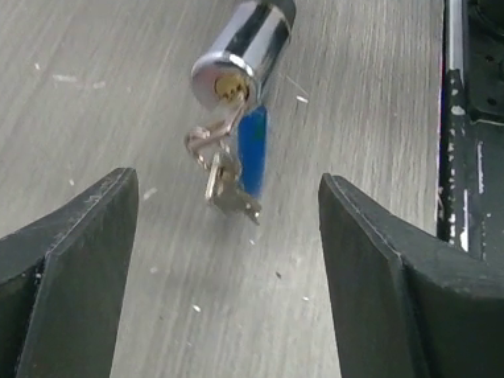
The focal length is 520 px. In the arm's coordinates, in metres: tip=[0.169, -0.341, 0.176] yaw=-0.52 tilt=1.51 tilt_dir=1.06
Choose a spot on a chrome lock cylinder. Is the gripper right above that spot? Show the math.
Chrome lock cylinder: at (248, 48)
Where the gripper would land: (230, 330)
Gap right in the image: about 0.007 m
Gap up in the image: about 0.043 m
Image right, in the arm's axes = (cos(yaw), sin(yaw)) = (cos(-0.52), sin(-0.52)) = (0.868, -0.497)
Image up, in the arm's axes = (-sin(yaw), cos(yaw)) = (0.497, 0.868)
Move = gap right * image right + gap up * image up = 0.007 * (0.868, -0.497) + 0.043 * (0.497, 0.868) = (0.027, 0.034) m
New position = tip + move = (0.169, -0.341) + (0.027, 0.034) = (0.196, -0.307) m
Length of the move = sqrt(0.027^2 + 0.034^2) = 0.043 m
Lined up (within 0.02 m)? 0.043 >= 0.02, so no
